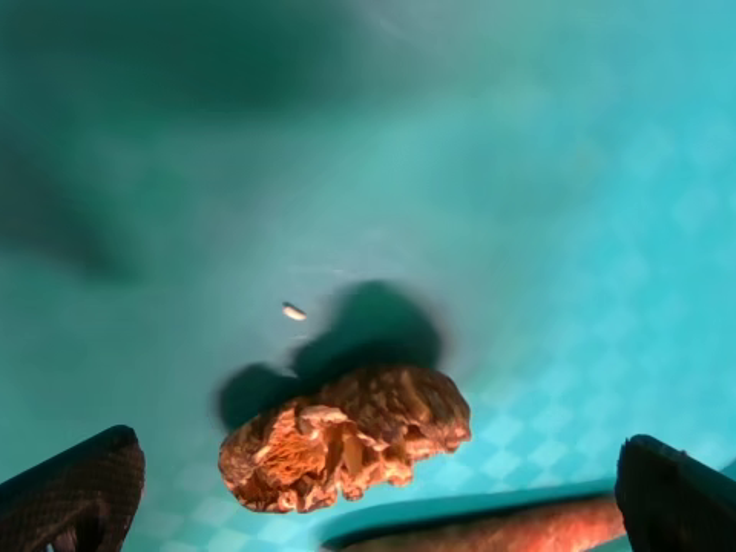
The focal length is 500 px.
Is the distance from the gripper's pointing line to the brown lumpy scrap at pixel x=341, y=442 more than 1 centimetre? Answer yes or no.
yes
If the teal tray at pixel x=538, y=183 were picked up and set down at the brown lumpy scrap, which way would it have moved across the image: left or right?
left
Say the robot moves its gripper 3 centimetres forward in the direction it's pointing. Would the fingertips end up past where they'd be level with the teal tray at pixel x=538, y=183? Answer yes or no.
no
